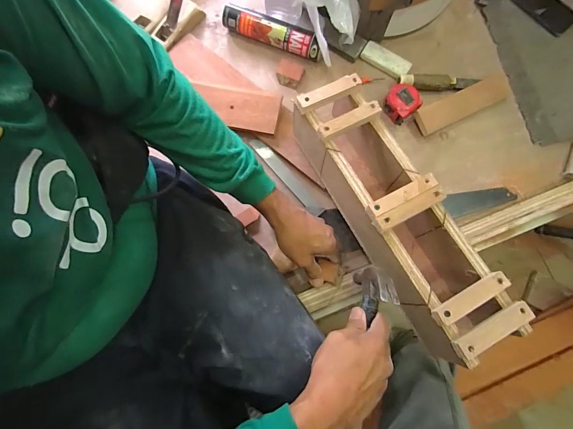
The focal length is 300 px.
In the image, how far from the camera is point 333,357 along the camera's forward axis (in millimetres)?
353

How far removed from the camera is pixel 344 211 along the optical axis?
535 mm

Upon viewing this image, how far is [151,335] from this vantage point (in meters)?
0.40

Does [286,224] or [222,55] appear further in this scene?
[222,55]

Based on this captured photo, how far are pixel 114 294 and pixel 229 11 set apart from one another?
1.855 ft

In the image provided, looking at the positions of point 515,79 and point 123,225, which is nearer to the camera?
point 123,225

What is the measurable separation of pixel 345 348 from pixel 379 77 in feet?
1.75

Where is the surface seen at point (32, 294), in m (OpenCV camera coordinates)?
(-0.199, 0.063, 0.238)

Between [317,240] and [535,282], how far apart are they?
79.2 cm

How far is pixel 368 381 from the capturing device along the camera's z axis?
34.0 centimetres

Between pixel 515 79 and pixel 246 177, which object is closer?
pixel 246 177

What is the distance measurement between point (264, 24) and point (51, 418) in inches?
27.45

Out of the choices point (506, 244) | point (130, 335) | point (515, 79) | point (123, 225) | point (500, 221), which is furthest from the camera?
point (506, 244)

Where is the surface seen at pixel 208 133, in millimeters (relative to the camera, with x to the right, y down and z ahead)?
(-97, -101, 379)

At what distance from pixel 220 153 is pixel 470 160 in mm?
497

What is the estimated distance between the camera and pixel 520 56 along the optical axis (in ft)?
2.10

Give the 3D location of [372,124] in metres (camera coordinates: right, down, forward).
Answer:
(0.132, -0.139, 0.468)

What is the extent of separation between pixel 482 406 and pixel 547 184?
566 millimetres

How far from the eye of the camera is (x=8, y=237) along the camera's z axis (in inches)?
7.93

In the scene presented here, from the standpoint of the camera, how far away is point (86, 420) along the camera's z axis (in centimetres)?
35.3

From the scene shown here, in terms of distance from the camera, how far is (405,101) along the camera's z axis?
584 millimetres

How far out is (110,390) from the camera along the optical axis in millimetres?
369

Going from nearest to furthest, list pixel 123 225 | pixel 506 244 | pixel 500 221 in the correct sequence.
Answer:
pixel 123 225 → pixel 500 221 → pixel 506 244
